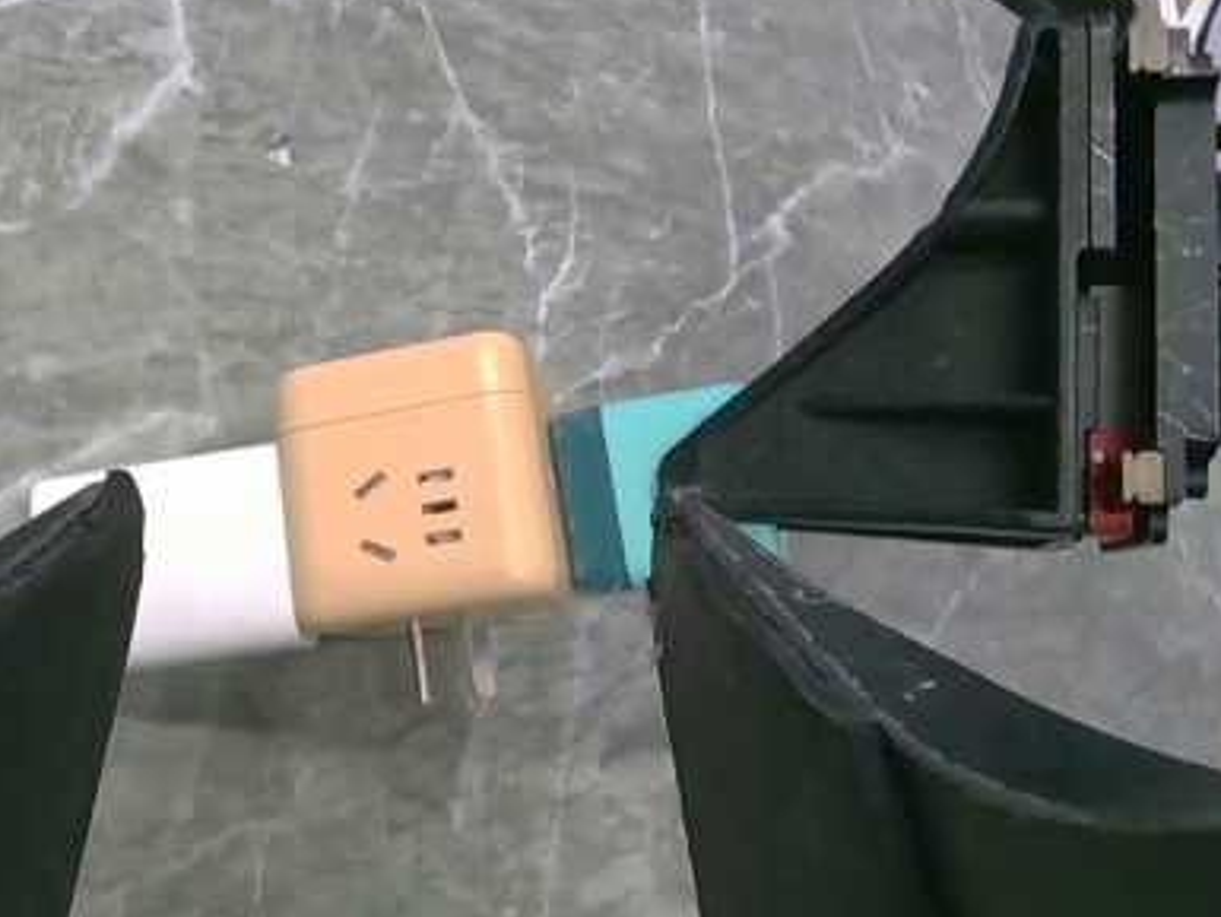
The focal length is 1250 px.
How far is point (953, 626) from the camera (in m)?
0.455
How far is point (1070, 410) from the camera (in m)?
0.226
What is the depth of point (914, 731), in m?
0.078
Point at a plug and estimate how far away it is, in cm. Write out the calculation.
Pixel: (417, 458)
Edges: (403, 348), (435, 622)
Size in pixels = sqrt((435 - 403)**2 + (622 - 348)**2) = 276 px
Physical size ~ 5.8 cm
Distance = focal length * physical size / size in pixels = 1250 * 5.8 / 276 = 26.3 cm
